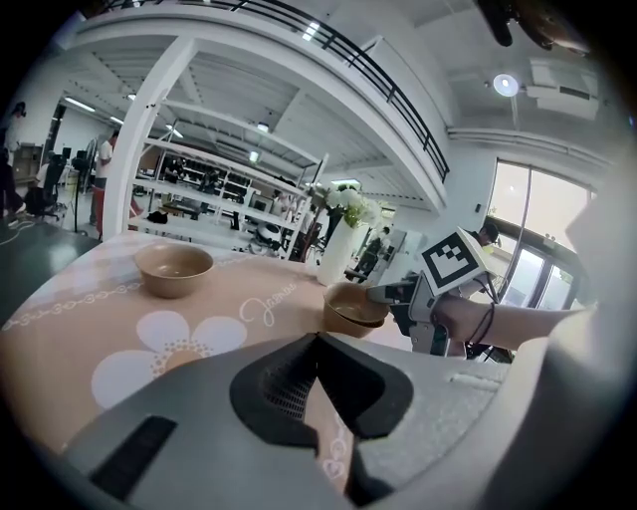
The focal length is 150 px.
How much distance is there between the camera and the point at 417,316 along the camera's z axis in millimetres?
156

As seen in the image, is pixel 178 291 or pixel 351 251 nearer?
pixel 178 291

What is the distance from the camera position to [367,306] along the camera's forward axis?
0.896ft

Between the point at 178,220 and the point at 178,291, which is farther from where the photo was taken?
the point at 178,220

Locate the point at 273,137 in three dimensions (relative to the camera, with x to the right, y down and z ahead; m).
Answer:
(-0.432, -1.222, 1.279)

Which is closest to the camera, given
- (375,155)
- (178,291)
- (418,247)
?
(178,291)

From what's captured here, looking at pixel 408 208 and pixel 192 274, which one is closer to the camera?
pixel 192 274

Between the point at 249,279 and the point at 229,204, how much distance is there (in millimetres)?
1523

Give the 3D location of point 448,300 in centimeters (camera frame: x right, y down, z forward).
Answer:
(15.9, 5.2, 14.3)

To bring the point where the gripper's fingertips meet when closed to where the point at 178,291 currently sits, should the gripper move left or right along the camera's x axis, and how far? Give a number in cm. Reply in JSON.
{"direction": "left", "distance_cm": 18.9}

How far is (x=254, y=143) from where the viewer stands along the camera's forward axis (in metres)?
1.640

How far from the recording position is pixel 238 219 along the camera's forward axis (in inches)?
83.45

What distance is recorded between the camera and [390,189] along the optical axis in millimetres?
3754

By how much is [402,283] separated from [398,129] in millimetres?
2555

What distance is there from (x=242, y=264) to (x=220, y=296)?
0.144 m

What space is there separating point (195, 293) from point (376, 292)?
29.5 centimetres

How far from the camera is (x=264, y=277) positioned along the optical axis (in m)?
0.337

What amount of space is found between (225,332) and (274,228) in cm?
176.5

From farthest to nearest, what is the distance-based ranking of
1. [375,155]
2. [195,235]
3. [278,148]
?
[375,155], [278,148], [195,235]

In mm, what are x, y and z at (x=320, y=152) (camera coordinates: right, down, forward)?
(135, -2558, 3264)

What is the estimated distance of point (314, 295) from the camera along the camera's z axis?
1.133 ft

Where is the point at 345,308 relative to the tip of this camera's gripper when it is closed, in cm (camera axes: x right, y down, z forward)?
(5.3, 4.9, 18.0)

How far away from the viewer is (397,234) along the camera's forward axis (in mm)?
3590

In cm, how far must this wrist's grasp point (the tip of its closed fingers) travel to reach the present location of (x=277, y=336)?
11.7

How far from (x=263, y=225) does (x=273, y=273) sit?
1534 millimetres

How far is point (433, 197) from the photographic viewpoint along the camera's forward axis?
2636mm

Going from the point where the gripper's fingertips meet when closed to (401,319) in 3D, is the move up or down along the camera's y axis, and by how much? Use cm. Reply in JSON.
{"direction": "down", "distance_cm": 4.4}
